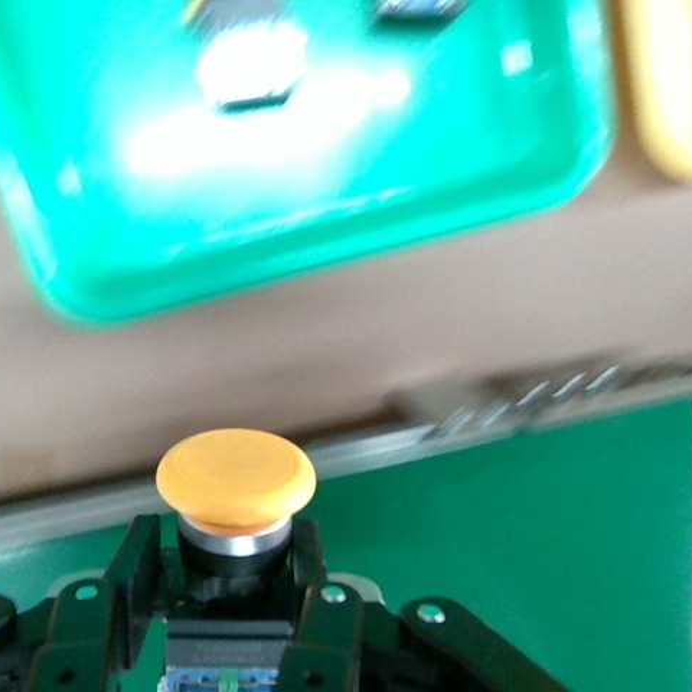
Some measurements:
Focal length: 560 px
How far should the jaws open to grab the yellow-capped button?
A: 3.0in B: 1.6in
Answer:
B: 1.6in
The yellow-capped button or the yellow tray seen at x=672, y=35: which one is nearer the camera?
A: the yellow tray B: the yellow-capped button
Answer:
B: the yellow-capped button
